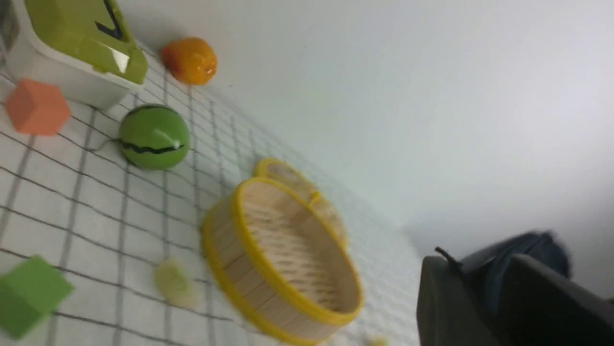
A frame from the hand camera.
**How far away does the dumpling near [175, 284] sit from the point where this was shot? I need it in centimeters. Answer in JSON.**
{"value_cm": 42.5}

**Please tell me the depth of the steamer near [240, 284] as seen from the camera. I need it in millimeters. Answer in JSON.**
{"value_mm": 469}

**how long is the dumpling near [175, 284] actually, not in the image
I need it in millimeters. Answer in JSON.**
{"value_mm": 52}

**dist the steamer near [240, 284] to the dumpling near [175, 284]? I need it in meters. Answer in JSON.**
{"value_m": 0.072}

